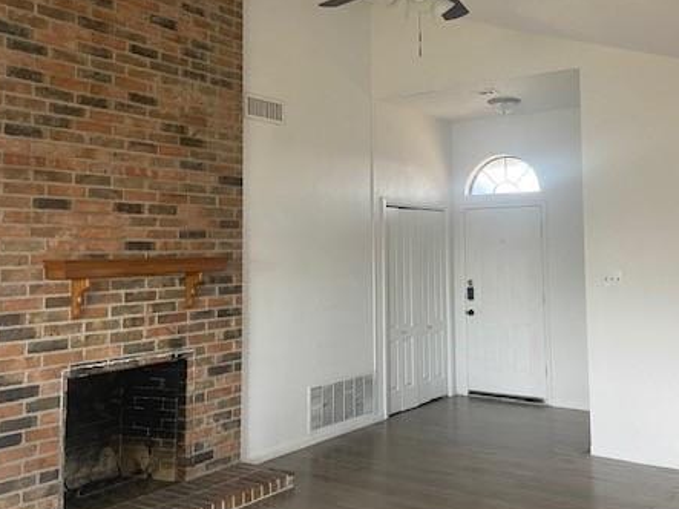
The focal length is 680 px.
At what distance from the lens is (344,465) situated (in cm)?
483

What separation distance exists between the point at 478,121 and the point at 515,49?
169 cm

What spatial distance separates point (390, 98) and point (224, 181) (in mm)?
2043

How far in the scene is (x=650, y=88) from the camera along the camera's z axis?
4554 millimetres

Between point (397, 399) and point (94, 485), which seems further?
point (397, 399)

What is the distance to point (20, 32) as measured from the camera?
356 centimetres

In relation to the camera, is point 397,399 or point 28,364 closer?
point 28,364

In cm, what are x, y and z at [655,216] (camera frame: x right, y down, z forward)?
(221, -26, 456)

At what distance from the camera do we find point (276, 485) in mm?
4346

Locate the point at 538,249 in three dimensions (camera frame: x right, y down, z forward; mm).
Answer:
(1946, -51, 6461)

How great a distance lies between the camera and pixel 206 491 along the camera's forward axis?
4168 millimetres

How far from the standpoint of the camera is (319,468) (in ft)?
15.7

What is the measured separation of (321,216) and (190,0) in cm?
190

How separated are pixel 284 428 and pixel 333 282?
1.19m

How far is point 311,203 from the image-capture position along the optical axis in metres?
5.38

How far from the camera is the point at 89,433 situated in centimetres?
446

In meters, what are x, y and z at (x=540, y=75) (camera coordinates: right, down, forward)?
(1.57, -1.39, 5.09)

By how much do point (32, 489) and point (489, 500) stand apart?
2.49 m

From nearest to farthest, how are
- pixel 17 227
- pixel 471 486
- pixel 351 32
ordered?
1. pixel 17 227
2. pixel 471 486
3. pixel 351 32

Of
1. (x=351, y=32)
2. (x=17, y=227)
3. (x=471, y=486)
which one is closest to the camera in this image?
(x=17, y=227)

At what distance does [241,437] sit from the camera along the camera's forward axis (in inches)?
189

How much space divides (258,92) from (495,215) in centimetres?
294
